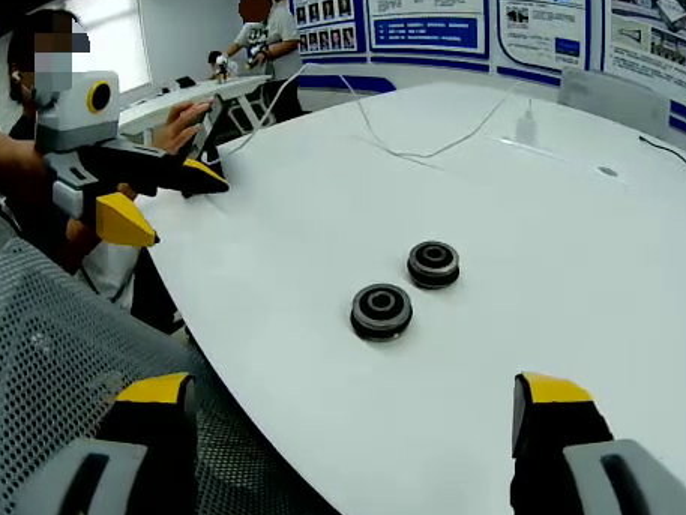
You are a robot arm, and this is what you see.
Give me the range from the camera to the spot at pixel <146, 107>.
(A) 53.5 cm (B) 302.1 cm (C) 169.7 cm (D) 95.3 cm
C

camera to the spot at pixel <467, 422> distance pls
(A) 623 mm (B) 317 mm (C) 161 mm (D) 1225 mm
C

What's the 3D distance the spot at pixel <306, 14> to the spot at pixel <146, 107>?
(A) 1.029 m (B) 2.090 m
B

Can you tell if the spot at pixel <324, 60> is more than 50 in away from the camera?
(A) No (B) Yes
B

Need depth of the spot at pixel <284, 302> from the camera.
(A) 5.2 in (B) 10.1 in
B

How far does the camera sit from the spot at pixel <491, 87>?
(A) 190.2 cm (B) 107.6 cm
A

